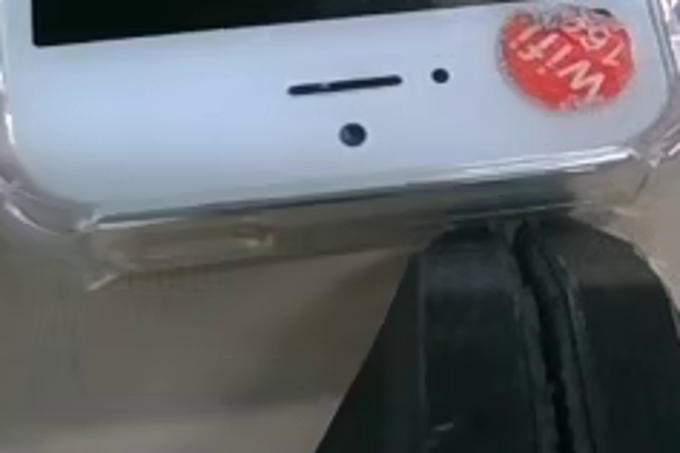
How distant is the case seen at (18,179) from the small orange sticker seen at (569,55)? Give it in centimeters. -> Approx. 4.6 centimeters
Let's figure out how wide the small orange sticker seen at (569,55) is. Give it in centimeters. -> Approx. 1.1 centimeters
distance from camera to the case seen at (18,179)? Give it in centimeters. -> Approx. 8.9 centimeters
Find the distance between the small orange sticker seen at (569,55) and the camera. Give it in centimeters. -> Approx. 9.5 centimeters
